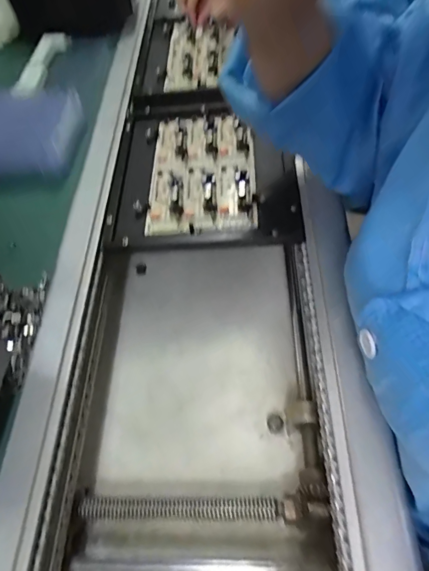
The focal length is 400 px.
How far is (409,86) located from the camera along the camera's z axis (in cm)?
30.5

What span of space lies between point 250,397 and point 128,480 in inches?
6.42

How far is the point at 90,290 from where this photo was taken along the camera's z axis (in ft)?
1.45

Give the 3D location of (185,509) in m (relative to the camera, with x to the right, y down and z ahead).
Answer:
(-0.028, 0.215, 0.382)

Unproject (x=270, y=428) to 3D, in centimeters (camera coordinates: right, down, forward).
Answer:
(6.2, 15.9, 44.3)

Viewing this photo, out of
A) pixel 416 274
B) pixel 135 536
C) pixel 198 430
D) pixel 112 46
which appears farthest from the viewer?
pixel 112 46

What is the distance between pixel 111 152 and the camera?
22.40 inches

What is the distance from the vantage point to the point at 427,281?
0.770ft

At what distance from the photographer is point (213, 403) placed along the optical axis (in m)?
0.48

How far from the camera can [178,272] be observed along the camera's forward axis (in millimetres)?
588

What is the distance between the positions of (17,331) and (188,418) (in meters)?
0.21

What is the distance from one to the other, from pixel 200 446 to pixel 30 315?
0.24m

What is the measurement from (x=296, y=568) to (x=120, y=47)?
85.4 centimetres

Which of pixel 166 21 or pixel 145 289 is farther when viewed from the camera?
pixel 166 21

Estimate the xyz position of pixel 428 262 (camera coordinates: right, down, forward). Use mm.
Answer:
(126, -14, 234)

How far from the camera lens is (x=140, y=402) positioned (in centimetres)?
49.3

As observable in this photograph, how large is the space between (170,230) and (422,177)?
29.2 cm

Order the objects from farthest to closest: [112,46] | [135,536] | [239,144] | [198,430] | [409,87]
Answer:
[112,46]
[239,144]
[198,430]
[135,536]
[409,87]

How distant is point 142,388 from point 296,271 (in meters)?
0.24

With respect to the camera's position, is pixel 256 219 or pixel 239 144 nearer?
pixel 256 219

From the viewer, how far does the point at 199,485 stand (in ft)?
1.40

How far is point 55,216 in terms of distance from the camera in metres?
0.58
